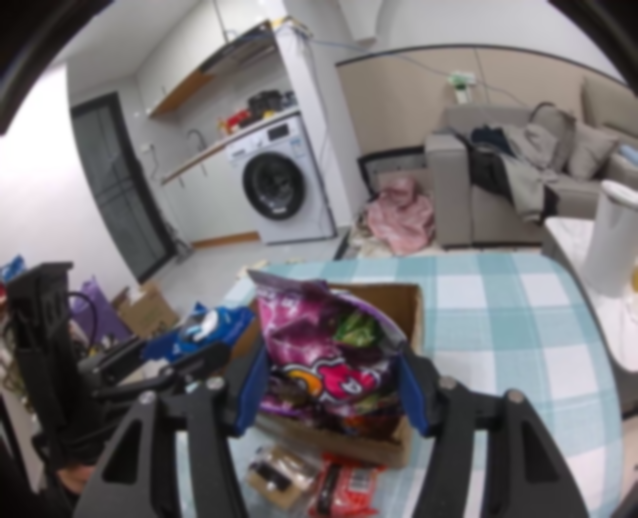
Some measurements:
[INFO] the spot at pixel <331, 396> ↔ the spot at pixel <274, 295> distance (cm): 5
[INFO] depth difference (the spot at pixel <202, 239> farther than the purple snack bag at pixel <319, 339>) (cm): 238
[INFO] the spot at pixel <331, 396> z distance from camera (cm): 9
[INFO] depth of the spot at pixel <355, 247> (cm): 146
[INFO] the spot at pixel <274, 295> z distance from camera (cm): 12
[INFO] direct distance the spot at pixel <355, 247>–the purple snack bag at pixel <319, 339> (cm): 138
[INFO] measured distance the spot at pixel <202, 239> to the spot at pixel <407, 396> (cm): 285
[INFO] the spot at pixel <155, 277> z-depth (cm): 220
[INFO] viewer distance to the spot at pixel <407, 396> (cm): 8
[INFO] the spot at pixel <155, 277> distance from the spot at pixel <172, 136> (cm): 171
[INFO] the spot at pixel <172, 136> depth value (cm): 214
